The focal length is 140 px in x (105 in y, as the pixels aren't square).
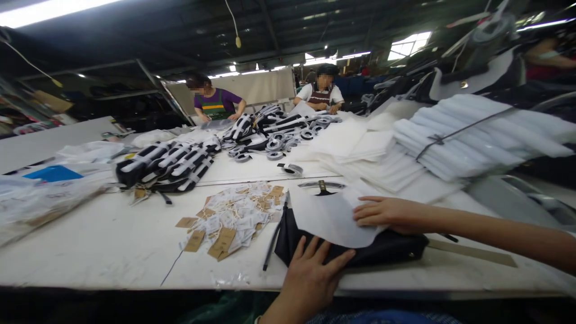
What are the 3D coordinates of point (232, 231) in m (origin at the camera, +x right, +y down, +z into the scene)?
(-0.149, 0.264, 0.402)

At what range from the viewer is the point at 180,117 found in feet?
8.61

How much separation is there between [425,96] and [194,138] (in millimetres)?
1569

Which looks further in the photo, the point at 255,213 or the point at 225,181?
the point at 225,181

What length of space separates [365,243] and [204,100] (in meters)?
1.90

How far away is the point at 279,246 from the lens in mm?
337

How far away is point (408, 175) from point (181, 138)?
162.1 centimetres

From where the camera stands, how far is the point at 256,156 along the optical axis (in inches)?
31.89

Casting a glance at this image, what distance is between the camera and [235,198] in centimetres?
52.9

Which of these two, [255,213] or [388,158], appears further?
[388,158]

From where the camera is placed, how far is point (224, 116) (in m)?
1.58

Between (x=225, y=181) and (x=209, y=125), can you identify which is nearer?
(x=225, y=181)

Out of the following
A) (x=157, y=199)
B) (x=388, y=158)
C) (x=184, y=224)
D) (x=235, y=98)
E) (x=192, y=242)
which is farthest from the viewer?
(x=235, y=98)

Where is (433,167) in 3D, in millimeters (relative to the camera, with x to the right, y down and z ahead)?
(481, 23, 451)

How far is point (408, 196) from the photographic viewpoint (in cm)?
42.8

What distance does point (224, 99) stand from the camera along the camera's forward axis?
4.922 feet

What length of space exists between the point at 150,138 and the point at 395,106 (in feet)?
5.92

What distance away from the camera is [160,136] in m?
1.23

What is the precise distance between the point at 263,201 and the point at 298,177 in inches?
7.69

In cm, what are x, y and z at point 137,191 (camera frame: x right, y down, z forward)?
(-66.4, 17.6, 62.9)

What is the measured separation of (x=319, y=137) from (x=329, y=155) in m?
0.17

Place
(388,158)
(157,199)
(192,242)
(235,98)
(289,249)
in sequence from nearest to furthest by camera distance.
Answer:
(289,249) < (192,242) < (388,158) < (157,199) < (235,98)

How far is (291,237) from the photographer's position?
1.132 ft
